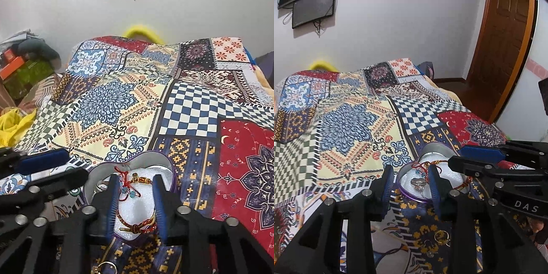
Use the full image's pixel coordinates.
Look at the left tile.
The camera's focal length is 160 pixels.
From the camera, how far is the patchwork bedspread @ 190,114?
0.241 m.
What's the distance to point 196,28 from the camera position?
0.986 m.
How far does point 214,19 lie from the point of view of this shot?
0.879 m.
Guess how far point 218,23 is from the lens.
0.894 m.
Which sits closer to the camera, point 63,18 or point 199,174, in this frame?
Point 199,174.
Let me know how far beyond point 40,158 point 113,117 sits along the viewing direction.
0.135 m.
